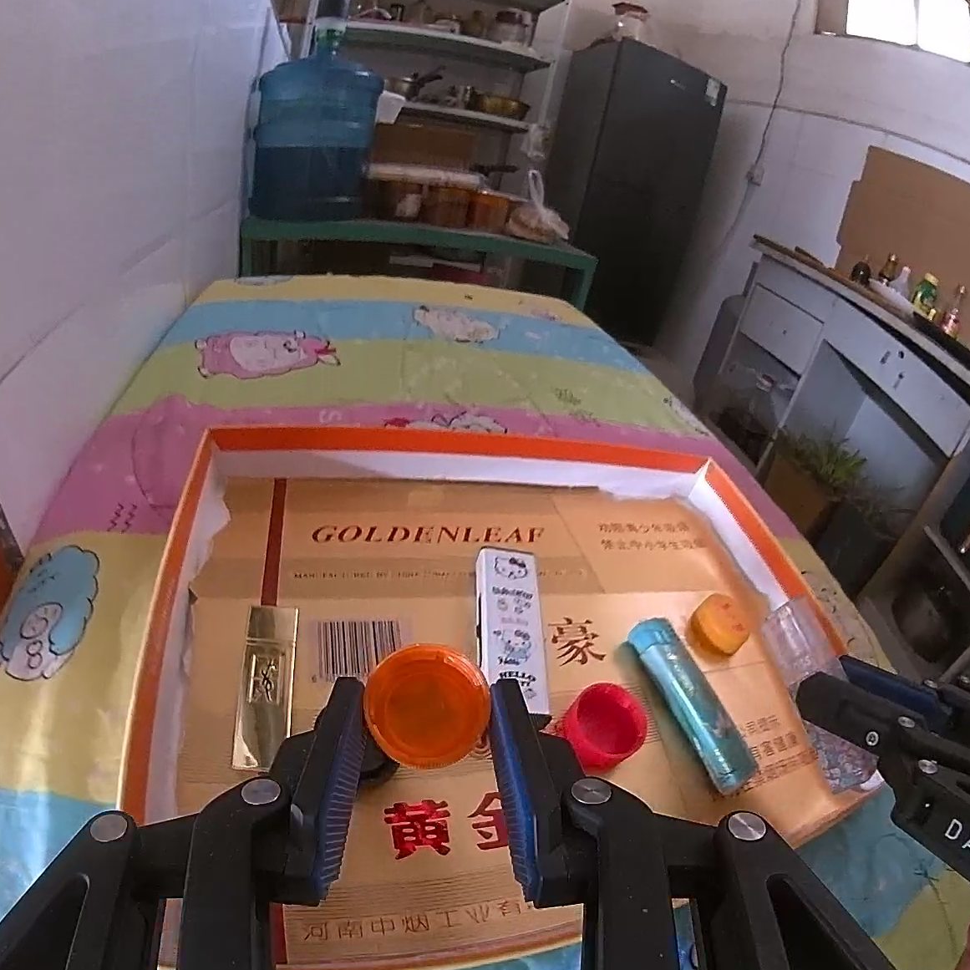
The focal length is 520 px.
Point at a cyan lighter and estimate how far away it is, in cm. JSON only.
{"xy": [716, 738], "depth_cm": 17.1}
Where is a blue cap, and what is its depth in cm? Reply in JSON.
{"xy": [656, 629], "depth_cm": 20.4}
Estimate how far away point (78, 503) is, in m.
0.228
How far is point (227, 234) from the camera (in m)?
0.719
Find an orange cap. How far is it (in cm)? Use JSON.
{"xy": [429, 701], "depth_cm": 12.1}
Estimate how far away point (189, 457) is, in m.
0.265
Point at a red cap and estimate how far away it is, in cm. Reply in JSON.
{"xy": [605, 723], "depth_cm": 18.0}
